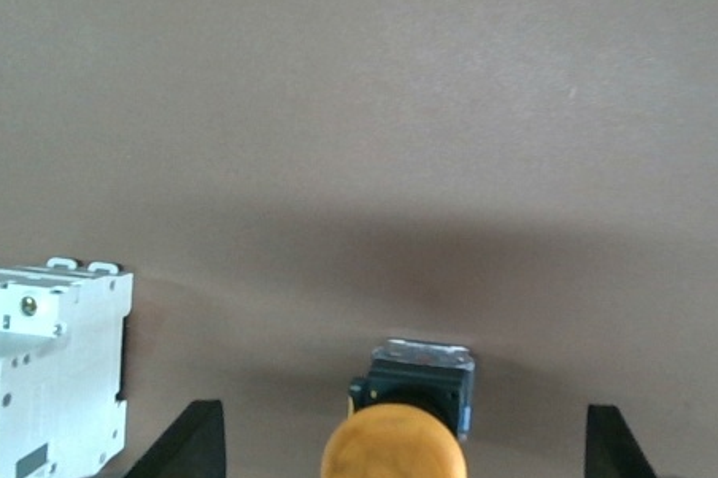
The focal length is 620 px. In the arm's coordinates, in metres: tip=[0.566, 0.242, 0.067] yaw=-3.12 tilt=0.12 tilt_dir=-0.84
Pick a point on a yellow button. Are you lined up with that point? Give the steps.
Yellow button: pixel (394, 477)
Going straight down, the gripper lands at: (411, 419)
Offset right in the picture ~ -0.004 m
Offset up in the picture ~ -0.014 m
Picture right, in the arm's axes = (cos(yaw), sin(yaw)) = (cos(-3.12), sin(-3.12)) = (-1.000, -0.022)
Picture up, in the arm's axes = (-sin(yaw), cos(yaw)) = (0.022, -1.000)
Move = offset right * picture right + offset up * picture up = -0.004 * (-1.000, -0.022) + (-0.014) * (0.022, -1.000) = (0.004, 0.014) m
Goal = tip + move = (0.566, 0.242) + (0.004, 0.014) = (0.570, 0.256) m
Distance to move = sqrt(0.004**2 + 0.014**2) = 0.015 m
Lined up (within 0.02 m)? 0.015 < 0.02, so yes
